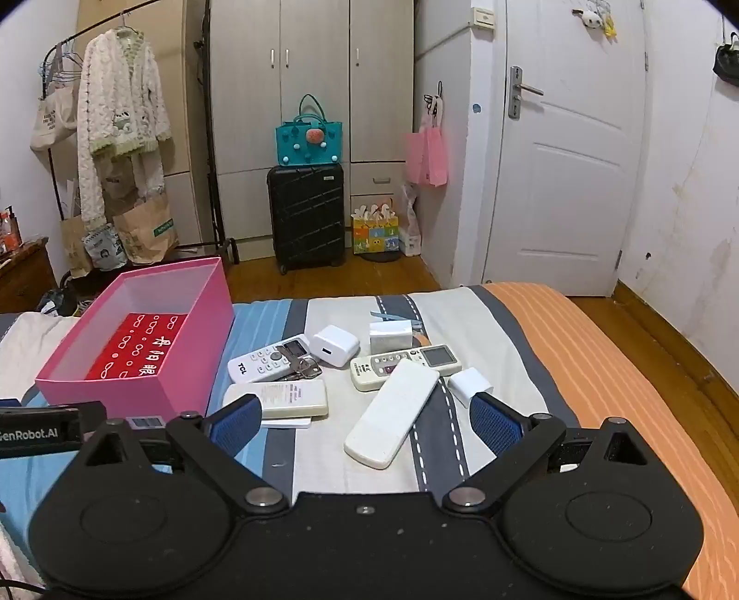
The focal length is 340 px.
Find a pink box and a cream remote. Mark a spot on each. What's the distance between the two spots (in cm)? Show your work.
Pink box: at (124, 396), depth ≈ 27.6 cm
Cream remote: at (378, 434), depth ≈ 33.2 cm
Difference across the image ≈ 25.6 cm
Depth difference = 33.2 − 27.6 = 5.6 cm
Total distance = √(difference across the image² + depth difference²) = √(25.6² + 5.6²) = 26.2 cm
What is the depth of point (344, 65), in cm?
137.7
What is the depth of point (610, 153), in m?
1.127
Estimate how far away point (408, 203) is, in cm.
173.0
